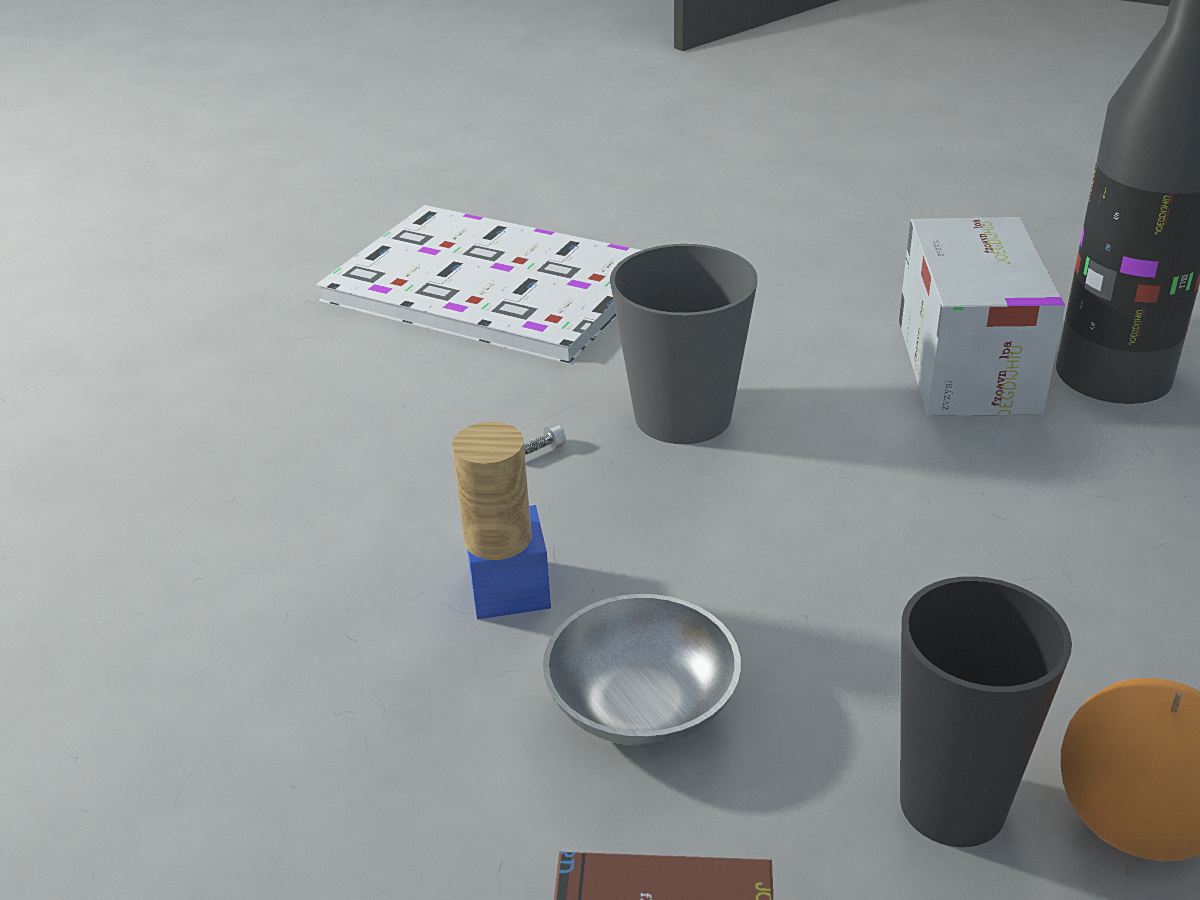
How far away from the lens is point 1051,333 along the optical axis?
2.702ft

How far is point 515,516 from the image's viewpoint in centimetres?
68.7

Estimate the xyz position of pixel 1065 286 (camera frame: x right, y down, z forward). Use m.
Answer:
(0.351, -0.123, 0.995)

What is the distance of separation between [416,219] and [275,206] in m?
0.15

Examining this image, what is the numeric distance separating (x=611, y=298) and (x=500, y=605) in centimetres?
32.8

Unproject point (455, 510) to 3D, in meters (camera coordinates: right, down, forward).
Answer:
(-0.088, 0.037, 0.800)

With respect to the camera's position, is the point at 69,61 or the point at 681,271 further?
the point at 69,61

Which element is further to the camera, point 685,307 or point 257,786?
point 685,307

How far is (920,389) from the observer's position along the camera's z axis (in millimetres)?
885

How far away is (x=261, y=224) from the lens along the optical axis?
1.13 m

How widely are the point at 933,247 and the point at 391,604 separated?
428 millimetres

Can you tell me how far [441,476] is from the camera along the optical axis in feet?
2.72

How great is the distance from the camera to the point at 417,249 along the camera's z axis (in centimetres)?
104.8

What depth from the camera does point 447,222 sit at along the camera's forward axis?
108.5cm

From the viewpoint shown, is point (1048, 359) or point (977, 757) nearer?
point (977, 757)

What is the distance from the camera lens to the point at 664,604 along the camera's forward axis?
0.69m

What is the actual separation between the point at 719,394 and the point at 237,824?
386 mm
